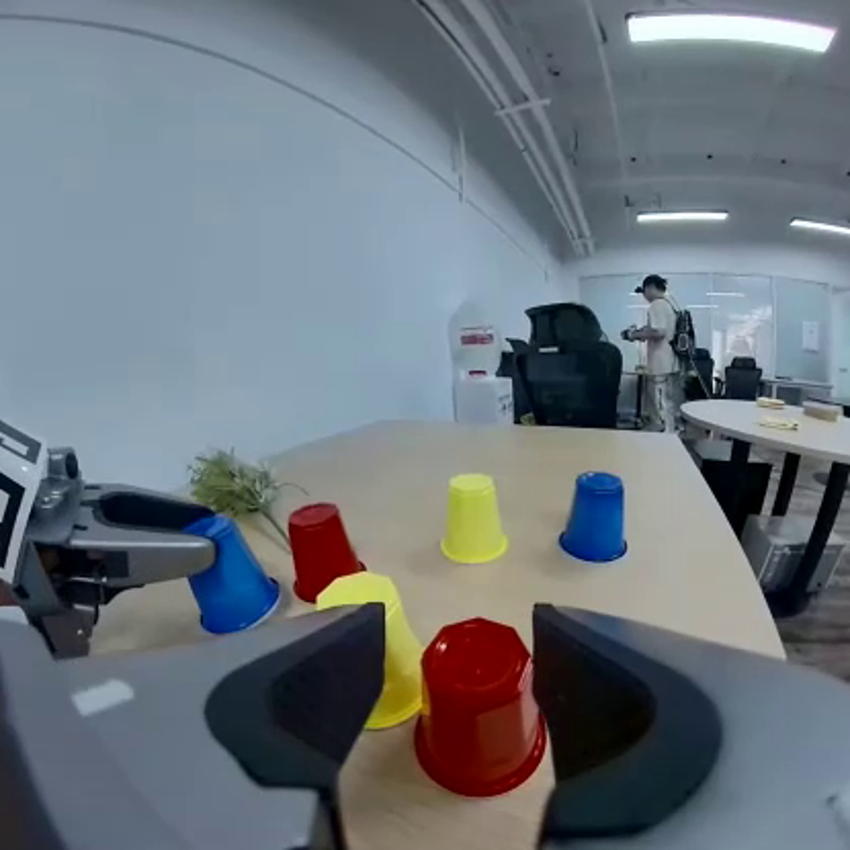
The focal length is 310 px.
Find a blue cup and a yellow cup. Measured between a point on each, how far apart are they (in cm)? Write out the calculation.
Blue cup: pixel (595, 527), depth: about 28.2 cm
Yellow cup: pixel (472, 537), depth: about 30.1 cm
Gap in the image plane: about 12.0 cm
Depth gap = 30.1 - 28.2 = 1.9 cm
Distance = sqrt(gap in the image plane^2 + depth gap^2) = sqrt(12.0^2 + 1.9^2) = 12.1 cm
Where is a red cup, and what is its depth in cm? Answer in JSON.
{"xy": [318, 537], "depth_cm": 25.1}
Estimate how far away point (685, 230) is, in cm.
356.9
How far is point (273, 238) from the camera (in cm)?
80.7
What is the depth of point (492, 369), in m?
1.842
